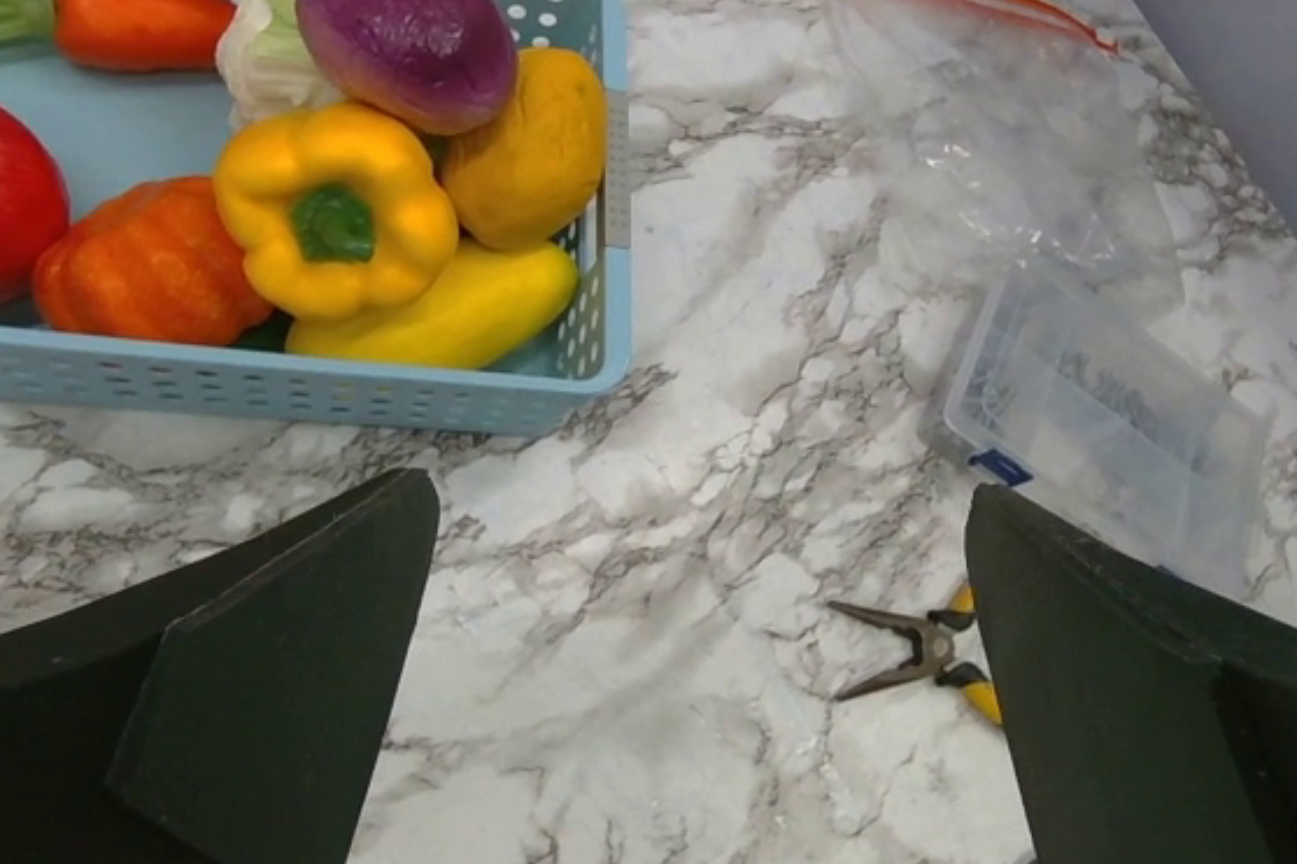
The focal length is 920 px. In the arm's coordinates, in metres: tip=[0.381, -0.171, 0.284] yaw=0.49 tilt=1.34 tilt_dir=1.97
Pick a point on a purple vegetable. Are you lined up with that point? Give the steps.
Purple vegetable: at (401, 22)
Spot straight below the gripper: (466, 696)
Gap right in the image ≈ -0.066 m
Gap up in the image ≈ 0.186 m
Image right, in the arm's axes = (cos(yaw), sin(yaw)) = (cos(0.49), sin(0.49)) = (0.882, 0.471)
Image up, in the arm's axes = (-sin(yaw), cos(yaw)) = (-0.471, 0.882)
Move = gap right × image right + gap up × image up = -0.066 × (0.882, 0.471) + 0.186 × (-0.471, 0.882) = (-0.146, 0.133) m
Goal = tip + move = (0.381, -0.171) + (-0.146, 0.133) = (0.235, -0.038) m
Distance to move = √((-0.146)² + 0.133²) = 0.197 m
Lined up (within 0.02 m)? 0.197 ≥ 0.02, so no
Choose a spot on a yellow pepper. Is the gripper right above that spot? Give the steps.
Yellow pepper: at (334, 206)
Spot straight below the gripper: (466, 696)
Gap right in the image ≈ -0.077 m
Gap up in the image ≈ 0.138 m
Image right, in the arm's axes = (cos(yaw), sin(yaw)) = (cos(0.49), sin(0.49)) = (0.882, 0.471)
Image up, in the arm's axes = (-sin(yaw), cos(yaw)) = (-0.471, 0.882)
Move = gap right × image right + gap up × image up = -0.077 × (0.882, 0.471) + 0.138 × (-0.471, 0.882) = (-0.133, 0.085) m
Goal = tip + move = (0.381, -0.171) + (-0.133, 0.085) = (0.248, -0.086) m
Distance to move = √((-0.133)² + 0.085²) = 0.158 m
Lined up (within 0.02 m)? 0.158 ≥ 0.02, so no
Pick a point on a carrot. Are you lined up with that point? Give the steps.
Carrot: at (110, 19)
Spot straight below the gripper: (466, 696)
Gap right in the image ≈ -0.182 m
Gap up in the image ≈ 0.250 m
Image right, in the arm's axes = (cos(yaw), sin(yaw)) = (cos(0.49), sin(0.49)) = (0.882, 0.471)
Image up, in the arm's axes = (-sin(yaw), cos(yaw)) = (-0.471, 0.882)
Move = gap right × image right + gap up × image up = -0.182 × (0.882, 0.471) + 0.250 × (-0.471, 0.882) = (-0.278, 0.135) m
Goal = tip + move = (0.381, -0.171) + (-0.278, 0.135) = (0.103, -0.036) m
Distance to move = √((-0.278)² + 0.135²) = 0.309 m
Lined up (within 0.02 m)? 0.309 ≥ 0.02, so no
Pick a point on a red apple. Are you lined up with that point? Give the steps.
Red apple: at (22, 194)
Spot straight below the gripper: (466, 696)
Gap right in the image ≈ -0.179 m
Gap up in the image ≈ 0.149 m
Image right, in the arm's axes = (cos(yaw), sin(yaw)) = (cos(0.49), sin(0.49)) = (0.882, 0.471)
Image up, in the arm's axes = (-sin(yaw), cos(yaw)) = (-0.471, 0.882)
Move = gap right × image right + gap up × image up = -0.179 × (0.882, 0.471) + 0.149 × (-0.471, 0.882) = (-0.228, 0.047) m
Goal = tip + move = (0.381, -0.171) + (-0.228, 0.047) = (0.153, -0.124) m
Distance to move = √((-0.228)² + 0.047²) = 0.233 m
Lined up (within 0.02 m)? 0.233 ≥ 0.02, so no
